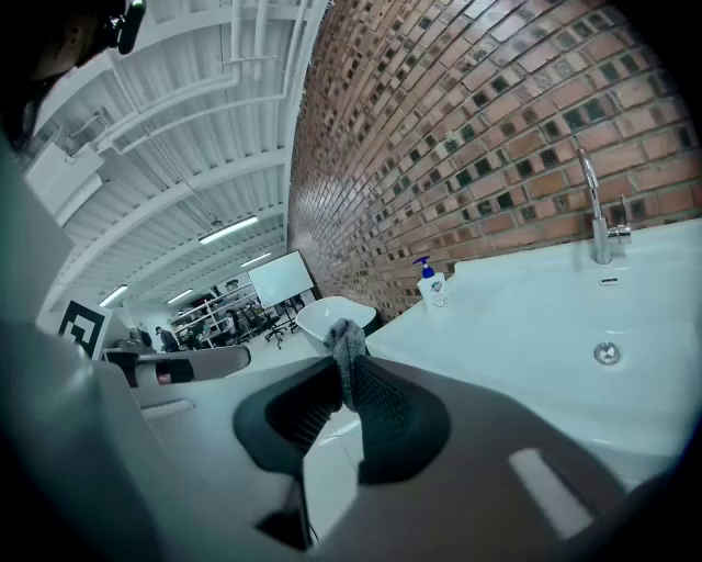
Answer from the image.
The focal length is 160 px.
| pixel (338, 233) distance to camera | 144.2 centimetres. |
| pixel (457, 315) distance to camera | 38.8 centimetres. |
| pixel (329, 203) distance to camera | 134.3 centimetres. |
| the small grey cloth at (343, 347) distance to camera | 10.2 centimetres. |
